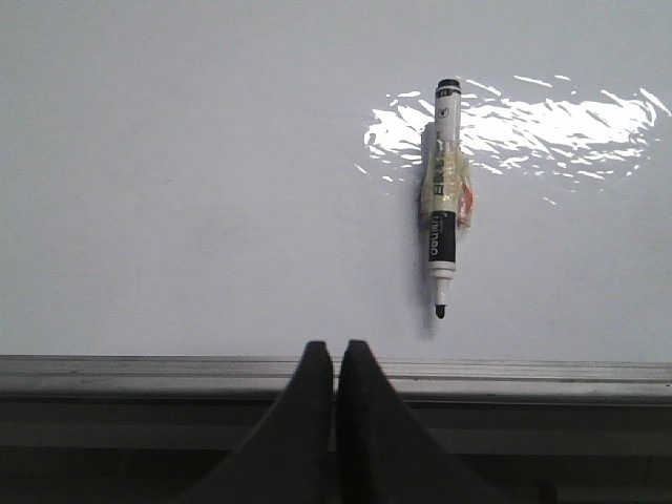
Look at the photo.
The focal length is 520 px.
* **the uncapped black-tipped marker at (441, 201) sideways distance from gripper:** Right by 6 centimetres.
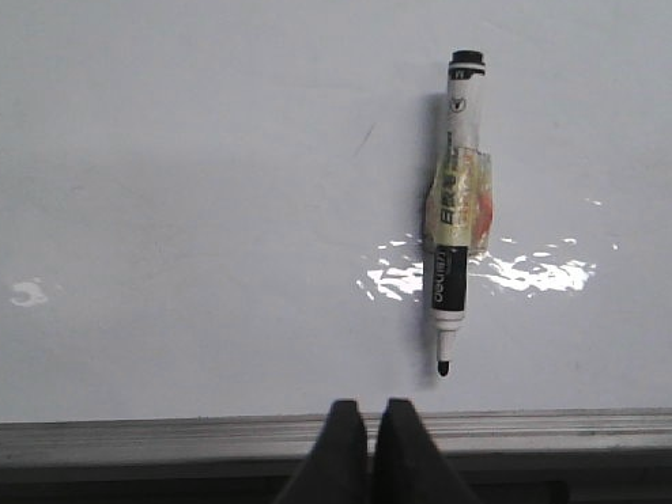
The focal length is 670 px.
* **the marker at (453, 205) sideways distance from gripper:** Right by 4 centimetres.
